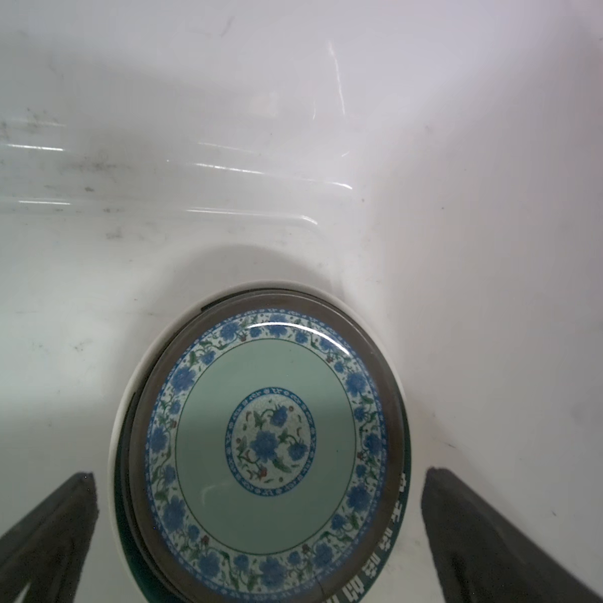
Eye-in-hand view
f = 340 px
From the jaws, how far left or right is the patterned plate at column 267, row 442? (in cm)
0.2cm to the right

What's the forward offset of the patterned plate from the fingertips along the tool axis? (in cm)
~7.1cm

